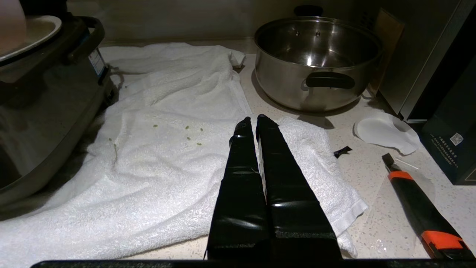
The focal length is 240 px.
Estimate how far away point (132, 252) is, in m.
0.284
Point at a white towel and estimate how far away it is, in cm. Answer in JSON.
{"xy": [132, 206], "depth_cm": 32.6}
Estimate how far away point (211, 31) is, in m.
0.667
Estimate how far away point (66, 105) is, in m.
0.348
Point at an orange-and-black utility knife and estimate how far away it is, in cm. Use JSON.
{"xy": [445, 246], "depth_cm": 28.3}
